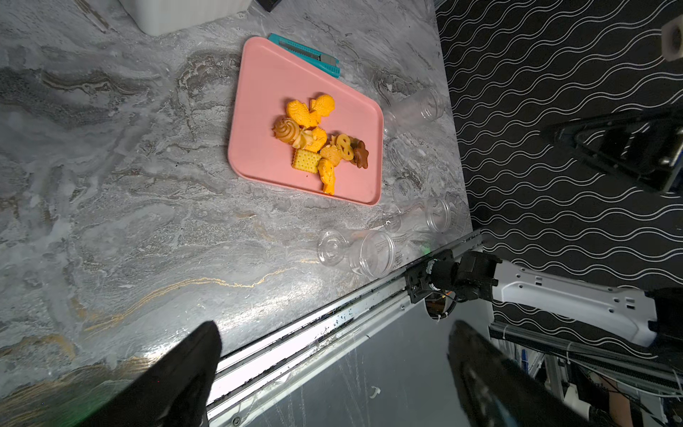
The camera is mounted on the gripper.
the cookies near 317,141 depth estimate: 0.41 meters
gap fingertips the pink tray near 259,93: 0.37 meters
L/R of the cookies near 317,141 w.r.t. gripper: left
